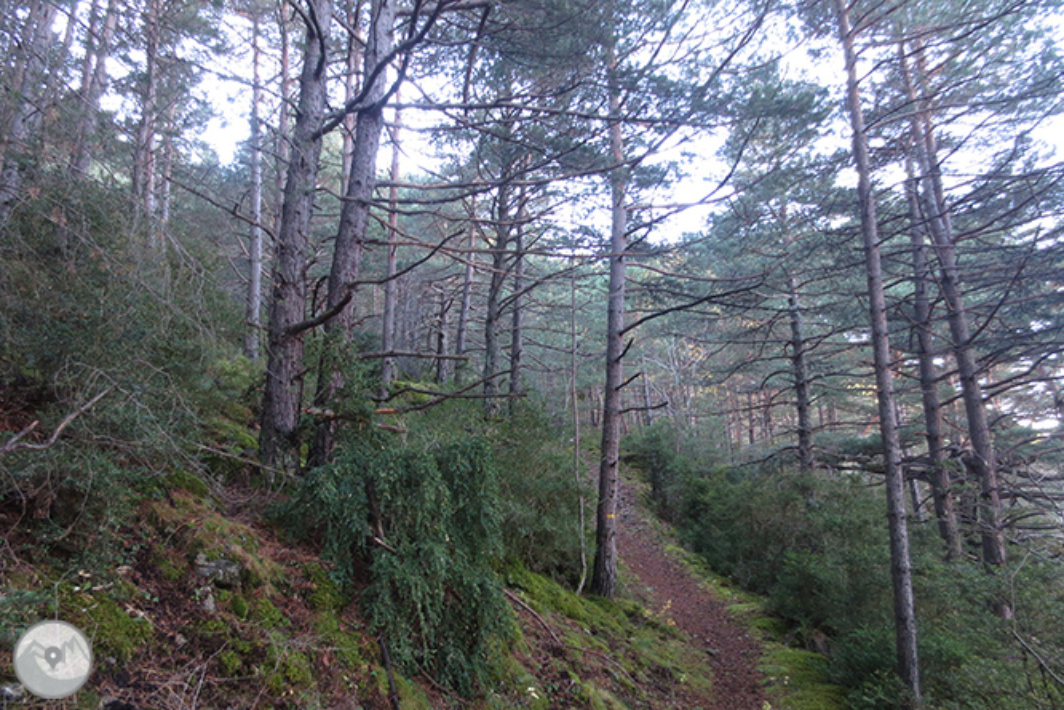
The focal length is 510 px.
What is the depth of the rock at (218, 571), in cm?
321.5
